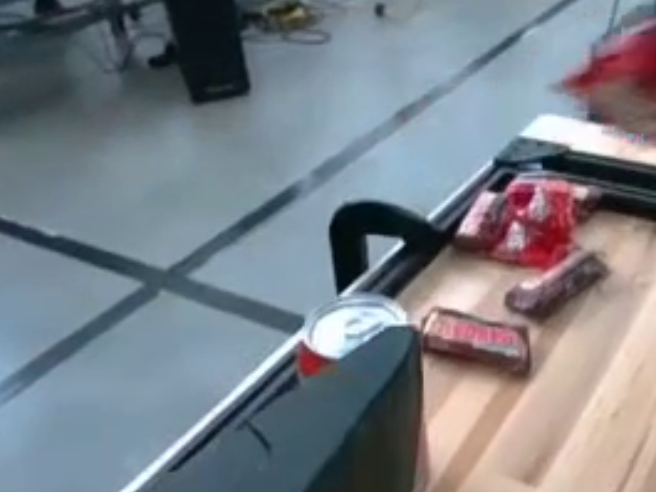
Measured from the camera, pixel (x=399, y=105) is 333 cm away.
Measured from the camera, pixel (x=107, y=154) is 322 cm away.
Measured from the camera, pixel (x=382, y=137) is 306 cm away.
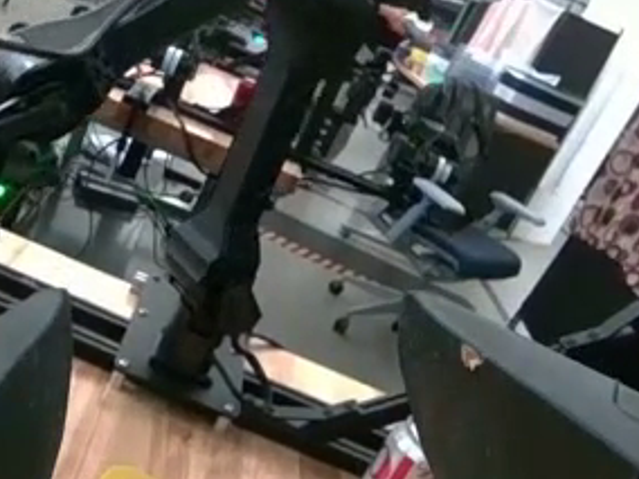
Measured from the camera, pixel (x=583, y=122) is 440 cm away.
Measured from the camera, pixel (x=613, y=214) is 384 cm away.
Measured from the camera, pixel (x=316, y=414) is 73 cm away.
